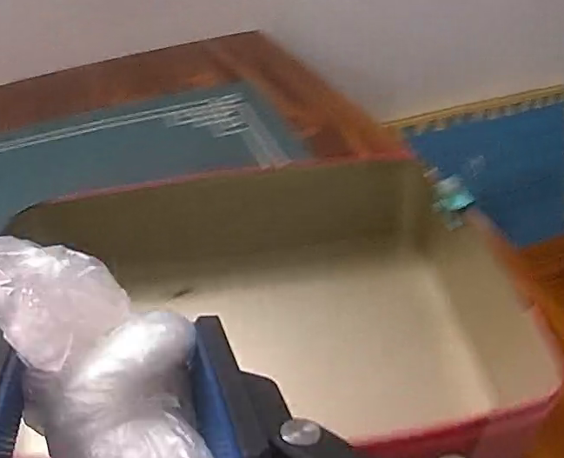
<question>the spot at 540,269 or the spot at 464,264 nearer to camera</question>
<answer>Going with the spot at 464,264.</answer>
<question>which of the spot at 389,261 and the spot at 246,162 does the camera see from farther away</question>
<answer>The more distant is the spot at 246,162.</answer>
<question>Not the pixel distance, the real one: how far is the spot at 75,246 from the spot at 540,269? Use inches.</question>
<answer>Approximately 28 inches.</answer>
